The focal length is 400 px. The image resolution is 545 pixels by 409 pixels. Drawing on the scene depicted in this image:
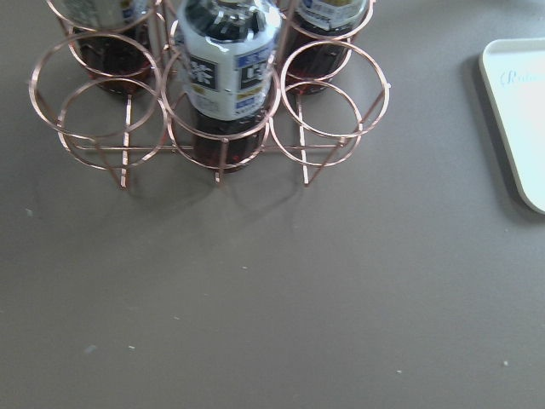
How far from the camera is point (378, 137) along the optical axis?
0.440m

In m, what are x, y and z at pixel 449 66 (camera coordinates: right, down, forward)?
(0.214, -0.171, 0.480)

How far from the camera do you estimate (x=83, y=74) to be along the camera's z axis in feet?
1.344

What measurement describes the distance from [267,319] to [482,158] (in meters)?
0.303

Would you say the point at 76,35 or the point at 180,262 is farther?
the point at 180,262

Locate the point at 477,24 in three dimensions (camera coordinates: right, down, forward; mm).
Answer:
(261, -233, 503)

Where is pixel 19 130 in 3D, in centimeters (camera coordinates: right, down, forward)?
(-24.8, -7.4, 38.5)

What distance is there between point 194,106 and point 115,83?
13.9cm

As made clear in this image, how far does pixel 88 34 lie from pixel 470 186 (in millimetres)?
403

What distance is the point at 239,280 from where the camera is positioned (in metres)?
0.377

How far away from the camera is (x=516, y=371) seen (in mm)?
391

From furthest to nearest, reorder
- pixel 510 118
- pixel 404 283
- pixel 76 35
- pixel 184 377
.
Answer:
pixel 510 118 > pixel 404 283 > pixel 184 377 > pixel 76 35

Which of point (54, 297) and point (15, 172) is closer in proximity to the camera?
point (54, 297)

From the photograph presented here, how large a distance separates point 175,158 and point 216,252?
0.105m

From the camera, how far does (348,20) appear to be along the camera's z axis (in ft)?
1.158

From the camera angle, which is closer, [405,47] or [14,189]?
[14,189]

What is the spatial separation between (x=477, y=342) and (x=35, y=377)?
0.408 m

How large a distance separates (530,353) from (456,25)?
39.1cm

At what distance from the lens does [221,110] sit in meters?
0.288

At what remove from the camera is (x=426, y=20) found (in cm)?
49.3

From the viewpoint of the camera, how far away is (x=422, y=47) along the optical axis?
481mm

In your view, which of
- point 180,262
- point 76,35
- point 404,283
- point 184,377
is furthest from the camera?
point 404,283

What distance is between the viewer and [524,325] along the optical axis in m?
0.406
